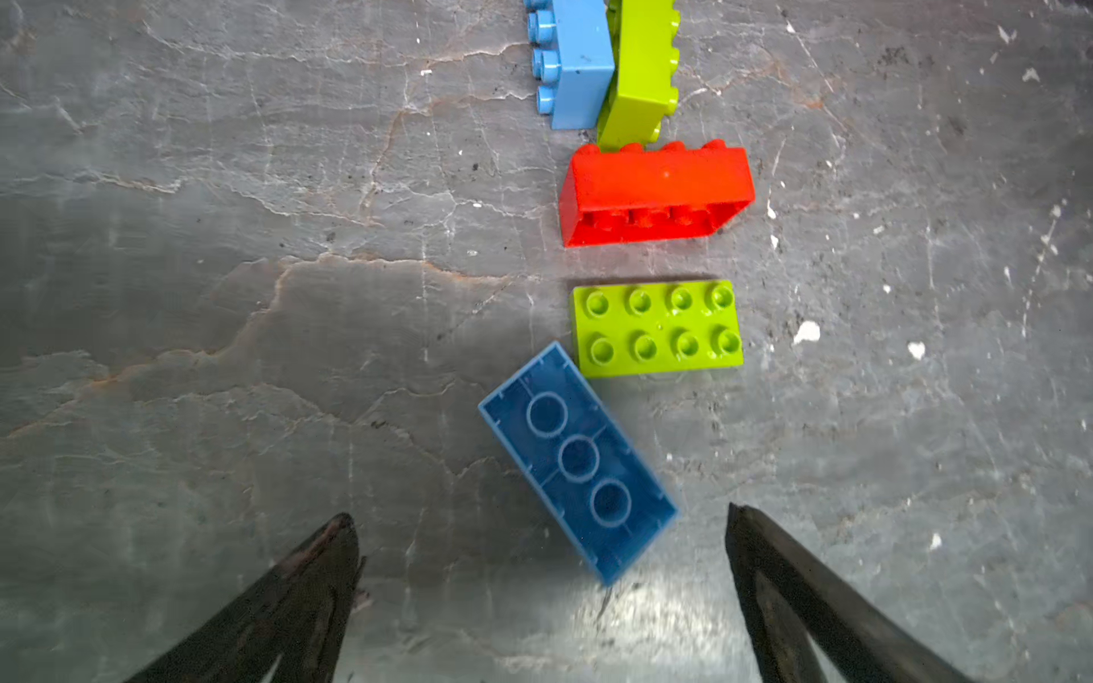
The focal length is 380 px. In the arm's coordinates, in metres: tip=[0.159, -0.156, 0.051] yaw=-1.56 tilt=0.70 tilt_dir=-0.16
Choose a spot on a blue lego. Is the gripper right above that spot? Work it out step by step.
Blue lego: at (548, 418)
Where the gripper would land: (526, 504)
Error right in the image ≈ 0.005 m
Error up in the image ≈ 0.028 m
Image right, in the arm's axes = (cos(yaw), sin(yaw)) = (cos(-1.56), sin(-1.56)) = (0.011, -1.000)
Image up, in the arm's axes = (-sin(yaw), cos(yaw)) = (1.000, 0.011)
Move = error right × image right + error up × image up = 0.005 × (0.011, -1.000) + 0.028 × (1.000, 0.011) = (0.028, -0.005) m
New position = tip + move = (0.159, -0.156) + (0.028, -0.005) = (0.187, -0.161) m
Distance to move = √(0.028² + (-0.005)²) = 0.028 m
Lined up (within 0.02 m)? 0.028 ≥ 0.02, so no
